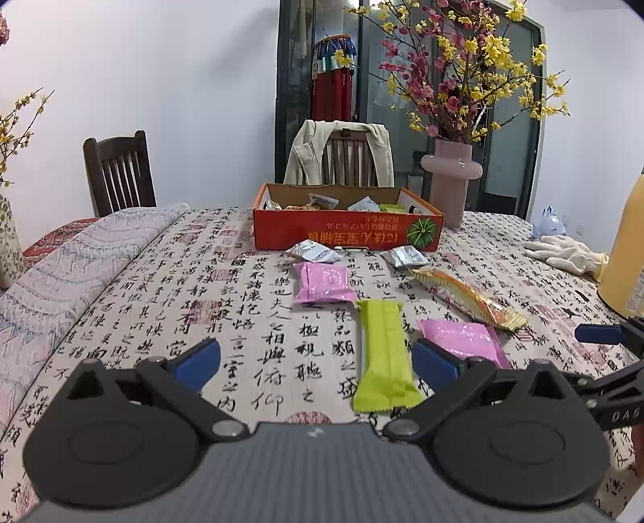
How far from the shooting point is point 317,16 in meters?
1.52

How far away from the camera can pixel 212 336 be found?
0.29 meters

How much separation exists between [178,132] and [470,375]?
1811 mm

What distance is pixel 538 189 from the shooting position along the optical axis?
2134 mm

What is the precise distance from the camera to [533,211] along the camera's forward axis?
221.8 cm

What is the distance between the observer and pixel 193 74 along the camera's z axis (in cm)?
145.4

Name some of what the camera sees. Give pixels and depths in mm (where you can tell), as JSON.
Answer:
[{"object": "green bar", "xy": [384, 354], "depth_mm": 246}, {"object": "folded blanket", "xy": [73, 274], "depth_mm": 349}, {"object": "orange-yellow packet", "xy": [467, 298], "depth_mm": 325}, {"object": "orange cardboard box", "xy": [346, 237], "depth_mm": 480}, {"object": "yellow container", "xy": [628, 258]}]

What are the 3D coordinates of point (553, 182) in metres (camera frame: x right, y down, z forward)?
(2.166, -0.778, 2.034)

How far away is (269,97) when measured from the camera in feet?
5.46

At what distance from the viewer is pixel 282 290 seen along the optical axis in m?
0.37

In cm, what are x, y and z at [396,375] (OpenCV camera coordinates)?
(6.4, 8.8, 22.7)

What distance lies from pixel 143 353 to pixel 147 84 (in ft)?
4.27

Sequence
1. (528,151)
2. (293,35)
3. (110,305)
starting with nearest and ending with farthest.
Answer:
(110,305), (293,35), (528,151)

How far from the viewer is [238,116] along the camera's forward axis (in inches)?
65.60

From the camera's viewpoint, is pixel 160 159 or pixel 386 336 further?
pixel 160 159

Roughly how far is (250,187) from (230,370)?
1.76 m

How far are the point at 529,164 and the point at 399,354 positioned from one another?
109.38 inches

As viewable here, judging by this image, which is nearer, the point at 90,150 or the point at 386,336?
the point at 386,336
